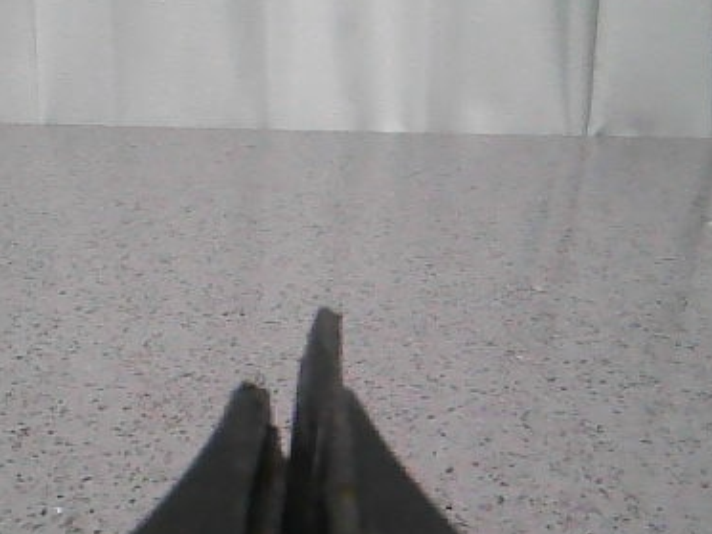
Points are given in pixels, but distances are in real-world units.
### How far is the spot at <314, 360> to the spot at <429, 121>?
approximately 65.4 cm

### From where the camera stands, is the spot at <90, 0> or the spot at <330, 330> closer?
the spot at <330, 330>

### From the camera, how far is the spot at <169, 113>?
approximately 75.3 cm

### Which is further into the scene, the spot at <429, 121> or the spot at <314, 360>?
the spot at <429, 121>

### Which is the more faraway one, the spot at <400, 446> or the spot at <46, 113>?
the spot at <46, 113>

